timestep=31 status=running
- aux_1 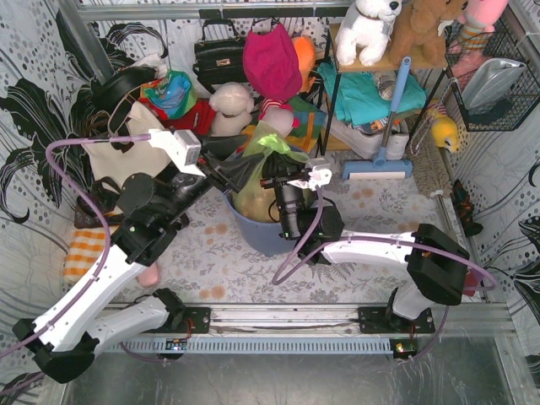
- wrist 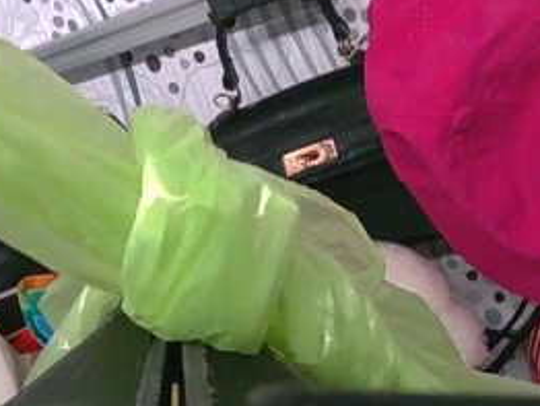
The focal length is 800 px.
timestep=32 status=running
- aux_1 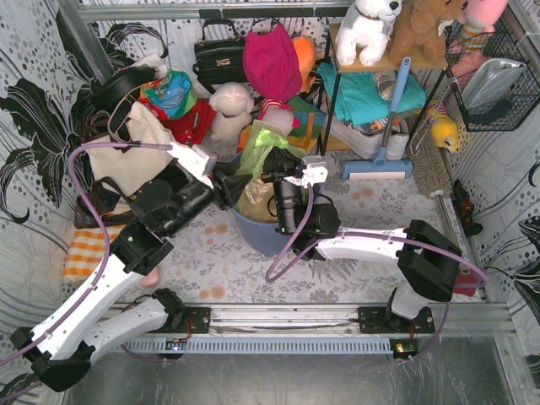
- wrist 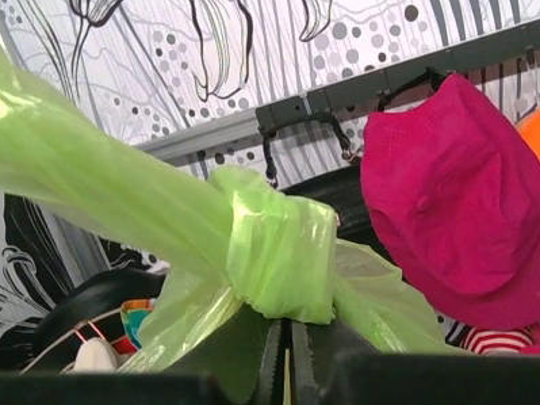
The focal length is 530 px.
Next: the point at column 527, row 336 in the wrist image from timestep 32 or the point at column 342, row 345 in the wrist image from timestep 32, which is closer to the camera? point at column 342, row 345 in the wrist image from timestep 32
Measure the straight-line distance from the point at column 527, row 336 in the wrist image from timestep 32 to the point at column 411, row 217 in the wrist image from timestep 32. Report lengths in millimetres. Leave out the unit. 234
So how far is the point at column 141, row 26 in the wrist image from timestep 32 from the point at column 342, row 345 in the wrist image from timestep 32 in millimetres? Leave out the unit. 665
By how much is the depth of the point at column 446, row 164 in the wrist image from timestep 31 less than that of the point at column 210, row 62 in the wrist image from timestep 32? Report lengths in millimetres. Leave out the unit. 190
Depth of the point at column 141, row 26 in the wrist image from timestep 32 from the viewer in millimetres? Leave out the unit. 679
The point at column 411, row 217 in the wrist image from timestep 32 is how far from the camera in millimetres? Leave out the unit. 452
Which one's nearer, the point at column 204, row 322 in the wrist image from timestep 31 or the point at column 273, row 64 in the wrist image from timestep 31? point at column 204, row 322 in the wrist image from timestep 31
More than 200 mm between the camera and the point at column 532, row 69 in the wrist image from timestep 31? Yes.
